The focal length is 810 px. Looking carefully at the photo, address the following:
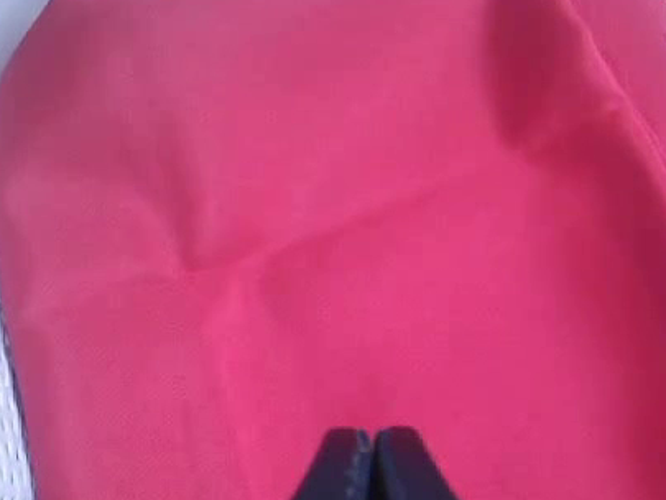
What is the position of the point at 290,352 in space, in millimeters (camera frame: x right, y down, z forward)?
(-17, 41, 321)

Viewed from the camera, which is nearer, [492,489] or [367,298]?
[492,489]

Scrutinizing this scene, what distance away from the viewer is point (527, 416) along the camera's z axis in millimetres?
297

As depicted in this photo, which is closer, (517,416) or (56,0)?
(517,416)

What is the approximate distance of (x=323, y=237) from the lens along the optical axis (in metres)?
0.337

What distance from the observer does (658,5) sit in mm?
355

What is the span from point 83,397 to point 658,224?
22.4 cm

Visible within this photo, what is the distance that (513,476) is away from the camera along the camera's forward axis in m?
0.290

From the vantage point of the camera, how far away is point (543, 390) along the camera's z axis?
0.985ft

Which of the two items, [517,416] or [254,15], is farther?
[254,15]

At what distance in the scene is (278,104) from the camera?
13.47 inches

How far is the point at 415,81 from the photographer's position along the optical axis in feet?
1.144

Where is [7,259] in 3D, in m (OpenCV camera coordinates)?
(-0.127, 0.004, 0.325)

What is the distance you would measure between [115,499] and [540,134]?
0.218m

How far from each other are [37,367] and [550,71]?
0.235m

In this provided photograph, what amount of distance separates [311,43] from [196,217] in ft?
0.289

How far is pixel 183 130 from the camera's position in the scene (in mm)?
336

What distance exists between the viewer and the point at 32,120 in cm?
34.1

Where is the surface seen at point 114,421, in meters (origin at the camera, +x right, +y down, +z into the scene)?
(-0.080, 0.063, 0.301)

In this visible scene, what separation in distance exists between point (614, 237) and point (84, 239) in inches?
8.28

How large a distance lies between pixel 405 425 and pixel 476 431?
1.04 inches
